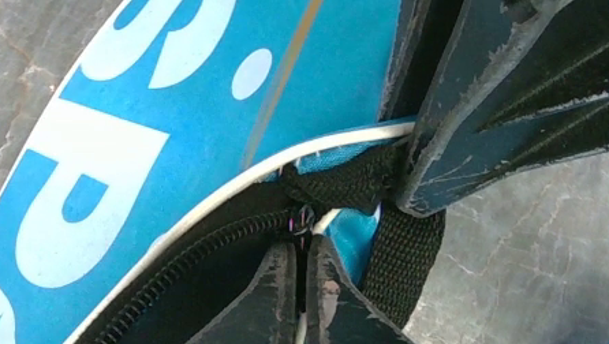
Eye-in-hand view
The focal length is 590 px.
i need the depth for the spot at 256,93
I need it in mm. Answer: about 200 millimetres
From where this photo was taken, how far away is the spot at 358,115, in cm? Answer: about 16.9 centimetres
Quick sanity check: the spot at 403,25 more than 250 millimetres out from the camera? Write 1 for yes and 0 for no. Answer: 0
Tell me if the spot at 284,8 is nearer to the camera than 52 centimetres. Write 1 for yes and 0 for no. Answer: 1
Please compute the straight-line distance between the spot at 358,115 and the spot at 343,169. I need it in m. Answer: about 0.036 metres
